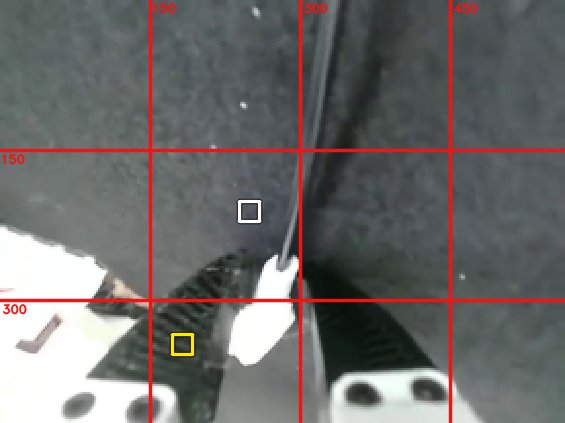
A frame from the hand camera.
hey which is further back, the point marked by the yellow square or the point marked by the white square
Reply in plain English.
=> Of the point marked by the yellow square and the point marked by the white square, the one sitting further away is the point marked by the white square.
